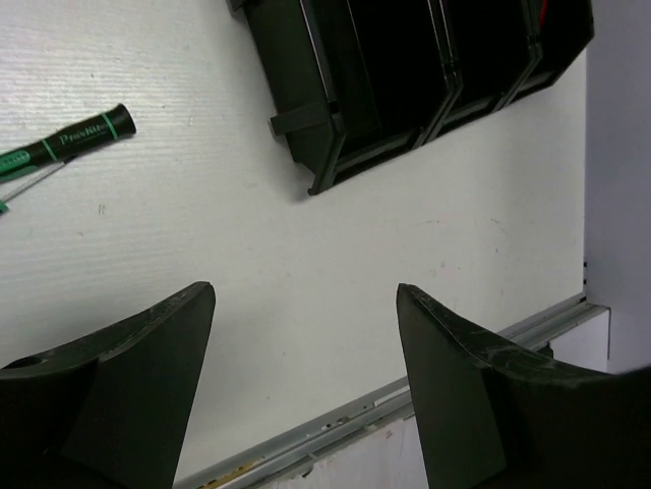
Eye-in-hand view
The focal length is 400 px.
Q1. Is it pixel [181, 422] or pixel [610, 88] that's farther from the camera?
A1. pixel [610, 88]

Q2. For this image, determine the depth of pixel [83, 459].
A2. 2.8 inches

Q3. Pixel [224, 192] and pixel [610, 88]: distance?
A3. 25.2 inches

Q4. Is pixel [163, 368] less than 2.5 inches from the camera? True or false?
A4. false

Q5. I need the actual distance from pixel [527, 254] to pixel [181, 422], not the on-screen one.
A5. 20.4 inches

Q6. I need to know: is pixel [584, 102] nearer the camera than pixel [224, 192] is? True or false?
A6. false

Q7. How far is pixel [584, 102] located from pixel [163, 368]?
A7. 26.9 inches

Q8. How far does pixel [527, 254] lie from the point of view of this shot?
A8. 20.7 inches

